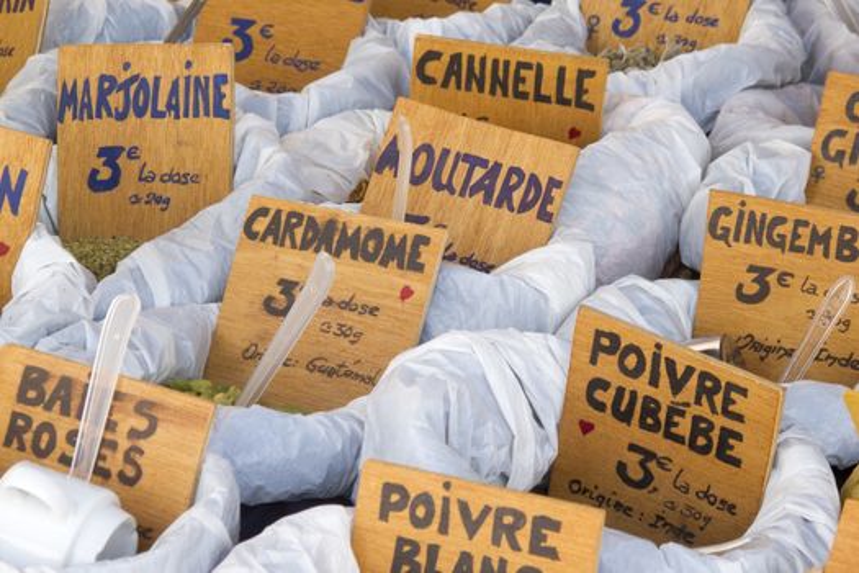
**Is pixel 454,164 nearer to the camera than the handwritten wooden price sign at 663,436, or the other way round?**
The nearer one is the handwritten wooden price sign at 663,436.

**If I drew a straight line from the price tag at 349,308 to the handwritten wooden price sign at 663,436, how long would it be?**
Estimated: 27 cm.

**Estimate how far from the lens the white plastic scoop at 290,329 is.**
Its depth is about 163 cm.

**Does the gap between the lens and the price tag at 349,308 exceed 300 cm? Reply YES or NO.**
NO

